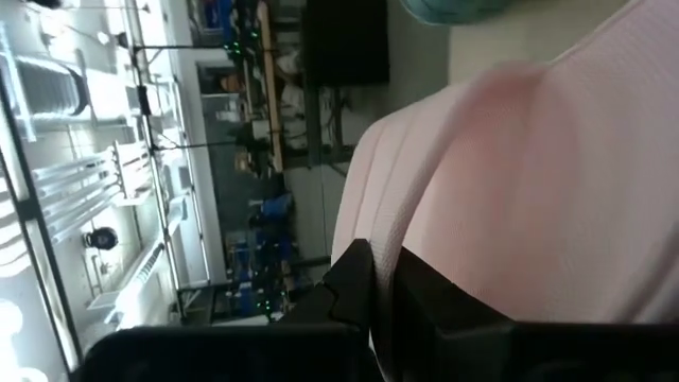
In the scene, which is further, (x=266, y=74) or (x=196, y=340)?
(x=266, y=74)

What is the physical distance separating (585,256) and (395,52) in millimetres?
2495

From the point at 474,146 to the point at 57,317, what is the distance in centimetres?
283.7

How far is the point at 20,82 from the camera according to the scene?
266.5 centimetres

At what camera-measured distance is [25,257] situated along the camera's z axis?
214.1 centimetres

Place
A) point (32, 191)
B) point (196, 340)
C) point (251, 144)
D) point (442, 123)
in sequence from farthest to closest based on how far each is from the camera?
point (251, 144), point (32, 191), point (442, 123), point (196, 340)

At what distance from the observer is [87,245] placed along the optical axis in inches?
154.49

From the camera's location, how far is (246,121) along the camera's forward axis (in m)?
2.88

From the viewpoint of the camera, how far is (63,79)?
10.399 ft

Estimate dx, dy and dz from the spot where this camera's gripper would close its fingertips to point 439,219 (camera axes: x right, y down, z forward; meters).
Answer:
(0.029, -0.009, 0.028)

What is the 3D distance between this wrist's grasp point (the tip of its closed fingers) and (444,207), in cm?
4.3

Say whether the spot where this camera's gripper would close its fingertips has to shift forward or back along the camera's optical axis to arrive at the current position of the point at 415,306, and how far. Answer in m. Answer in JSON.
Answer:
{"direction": "back", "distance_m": 0.043}

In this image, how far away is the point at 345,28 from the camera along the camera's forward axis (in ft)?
7.75

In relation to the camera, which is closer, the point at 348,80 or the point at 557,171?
the point at 557,171

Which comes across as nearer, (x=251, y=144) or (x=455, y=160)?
(x=455, y=160)

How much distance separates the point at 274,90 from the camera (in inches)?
106.38

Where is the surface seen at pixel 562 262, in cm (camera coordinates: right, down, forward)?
(8.4, 2.6, 13.0)

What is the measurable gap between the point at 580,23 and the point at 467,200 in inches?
4.17

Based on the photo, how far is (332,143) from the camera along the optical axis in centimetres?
308.6

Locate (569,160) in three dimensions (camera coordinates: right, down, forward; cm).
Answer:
(8.9, -1.3, 13.3)

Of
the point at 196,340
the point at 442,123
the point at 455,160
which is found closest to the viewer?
the point at 196,340

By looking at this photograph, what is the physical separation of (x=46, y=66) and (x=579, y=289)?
4.04 metres

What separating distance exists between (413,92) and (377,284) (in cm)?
227.1

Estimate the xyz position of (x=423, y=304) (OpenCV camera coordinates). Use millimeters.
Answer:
(15, 21, 65)

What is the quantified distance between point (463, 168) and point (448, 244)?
1.22 inches

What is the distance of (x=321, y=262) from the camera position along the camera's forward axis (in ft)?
11.66

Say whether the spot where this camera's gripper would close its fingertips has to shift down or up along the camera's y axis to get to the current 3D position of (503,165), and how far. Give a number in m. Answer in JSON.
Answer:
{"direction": "up", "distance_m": 0.031}
